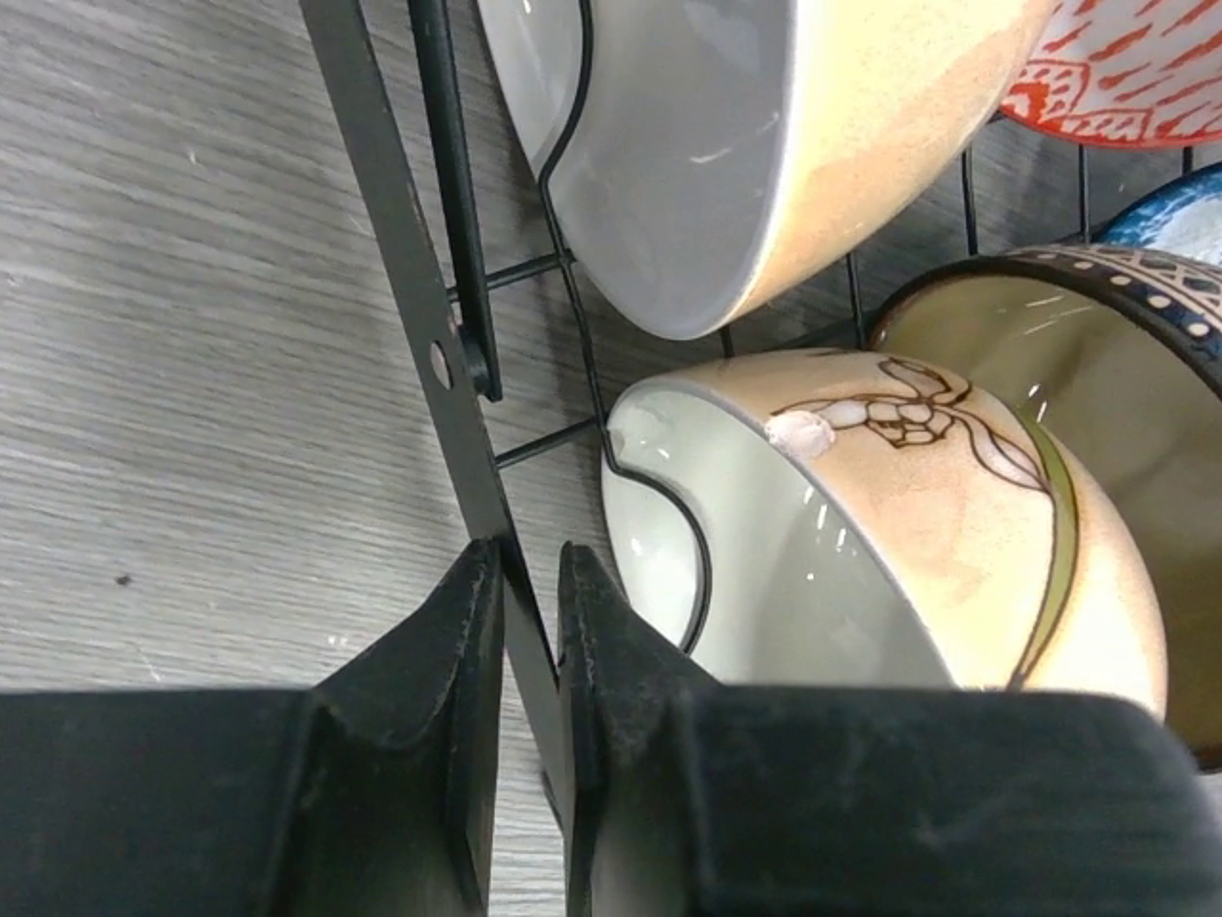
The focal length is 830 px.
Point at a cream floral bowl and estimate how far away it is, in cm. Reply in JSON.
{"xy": [928, 564], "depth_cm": 12.8}
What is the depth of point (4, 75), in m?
0.152
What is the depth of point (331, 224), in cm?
17.7
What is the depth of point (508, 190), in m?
0.187
